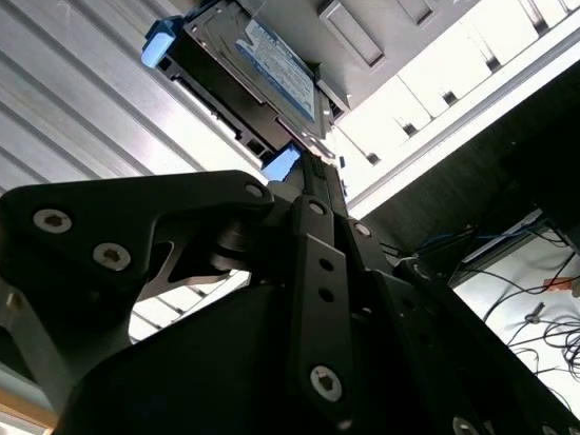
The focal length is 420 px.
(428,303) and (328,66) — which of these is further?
(328,66)

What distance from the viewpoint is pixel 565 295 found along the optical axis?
1349mm

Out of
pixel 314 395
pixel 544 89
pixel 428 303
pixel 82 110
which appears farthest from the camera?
pixel 544 89

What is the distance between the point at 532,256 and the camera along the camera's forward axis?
4.076ft

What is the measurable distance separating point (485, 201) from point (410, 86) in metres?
1.104

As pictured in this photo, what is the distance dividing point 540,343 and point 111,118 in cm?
160.7

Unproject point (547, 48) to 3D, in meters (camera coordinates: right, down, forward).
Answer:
(0.196, -0.128, 0.314)

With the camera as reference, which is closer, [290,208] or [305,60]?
[290,208]

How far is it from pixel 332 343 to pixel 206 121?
0.308m

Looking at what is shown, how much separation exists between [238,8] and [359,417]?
0.256m

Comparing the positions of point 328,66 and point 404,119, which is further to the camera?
point 404,119

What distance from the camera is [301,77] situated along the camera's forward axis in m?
0.270

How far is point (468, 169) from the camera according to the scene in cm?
124.6

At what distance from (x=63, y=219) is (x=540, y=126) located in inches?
53.00

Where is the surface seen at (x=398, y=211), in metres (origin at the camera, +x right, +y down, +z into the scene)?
(0.343, -0.020, 1.332)

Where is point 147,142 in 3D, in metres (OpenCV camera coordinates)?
(-0.126, -0.066, 0.363)

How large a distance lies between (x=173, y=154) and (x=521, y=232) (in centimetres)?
101.6

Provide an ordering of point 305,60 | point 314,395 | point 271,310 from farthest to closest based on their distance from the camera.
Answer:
point 305,60, point 271,310, point 314,395

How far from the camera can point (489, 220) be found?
1.239 metres

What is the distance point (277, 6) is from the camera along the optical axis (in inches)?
11.57

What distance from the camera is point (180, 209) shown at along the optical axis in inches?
3.65

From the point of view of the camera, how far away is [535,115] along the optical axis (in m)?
1.150

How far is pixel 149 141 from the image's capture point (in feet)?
1.189
